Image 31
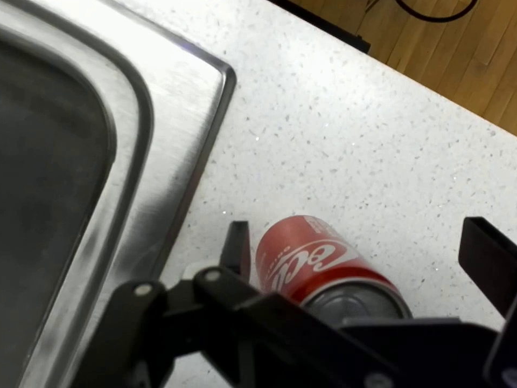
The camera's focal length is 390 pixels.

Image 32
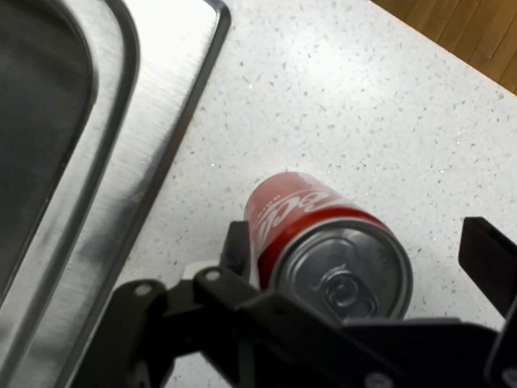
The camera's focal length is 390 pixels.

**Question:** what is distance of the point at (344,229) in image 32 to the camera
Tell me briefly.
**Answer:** It's roughly 13.7 centimeters from the lens.

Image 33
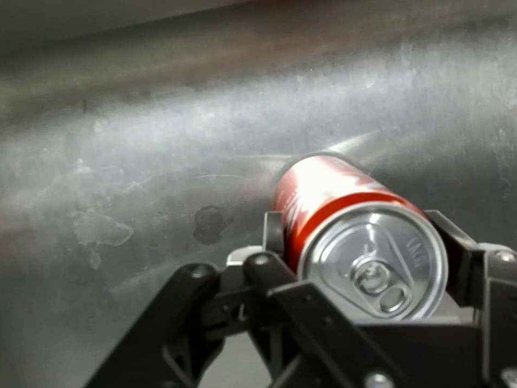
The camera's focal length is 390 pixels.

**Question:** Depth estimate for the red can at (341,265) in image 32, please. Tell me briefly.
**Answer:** Looks like 13.7 centimeters.

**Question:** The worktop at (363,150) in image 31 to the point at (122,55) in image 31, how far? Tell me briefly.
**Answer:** 15.2 centimeters or so.

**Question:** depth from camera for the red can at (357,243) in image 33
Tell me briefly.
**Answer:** Its depth is about 13.9 centimeters.

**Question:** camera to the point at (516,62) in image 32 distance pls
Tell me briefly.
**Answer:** The camera is 108.5 centimeters from the point at (516,62) in image 32.

